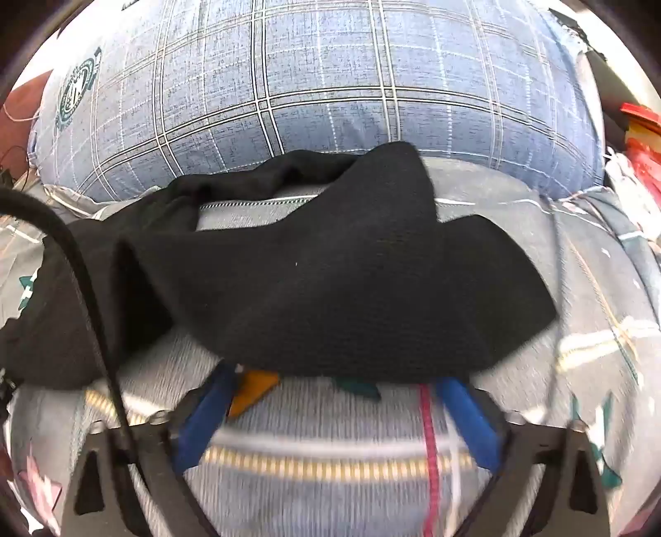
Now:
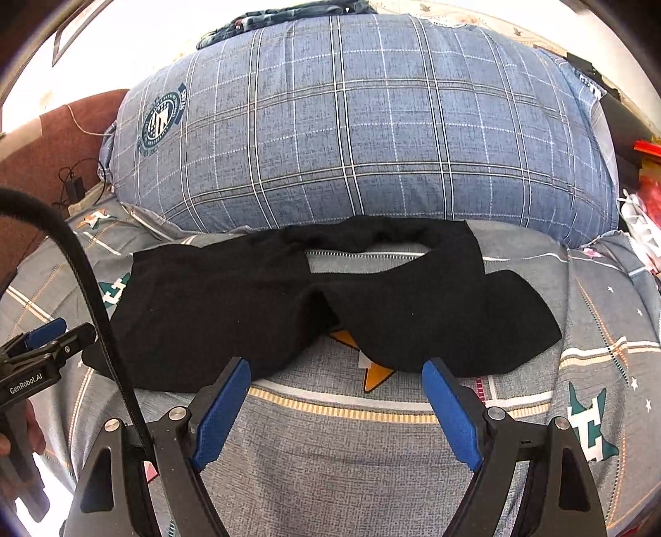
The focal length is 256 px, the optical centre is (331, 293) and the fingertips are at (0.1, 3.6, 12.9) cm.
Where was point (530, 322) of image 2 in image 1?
[513, 294]
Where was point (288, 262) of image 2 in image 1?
[171, 221]
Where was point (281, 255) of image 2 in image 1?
[164, 213]
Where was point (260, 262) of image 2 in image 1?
[145, 225]
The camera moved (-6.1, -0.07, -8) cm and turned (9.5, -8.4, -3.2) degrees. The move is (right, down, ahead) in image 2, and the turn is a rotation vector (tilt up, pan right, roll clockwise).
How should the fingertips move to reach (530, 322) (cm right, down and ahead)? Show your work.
Match in image 1: (513, 294)
Lens distortion: too large to triangulate
Estimated depth ≈ 18.9 cm
Right of the camera ≈ 19.0 cm
Down from the camera ≈ 2.8 cm
Offset = (right, down, depth) − fingertips = (19.0, 2.8, 18.9) − (0.1, 3.6, 12.9) = (18.9, -0.8, 6.0) cm
Between the fingers? no
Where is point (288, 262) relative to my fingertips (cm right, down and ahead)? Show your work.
Match in image 1: (171, 221)
Lens distortion: too large to triangulate
Estimated depth ≈ 29.9 cm
Right of the camera = (x − centre x) × depth ÷ focal length = (288 − 331) × 29.9 ÷ 256 = -5.0 cm
Down from the camera = (y − centre y) × depth ÷ focal length = (262 − 293) × 29.9 ÷ 256 = -3.6 cm
Offset = (right, down, depth) − fingertips = (-5.0, -3.6, 29.9) − (0.1, 3.6, 12.9) = (-5.1, -7.2, 17.0) cm
Between the fingers? no
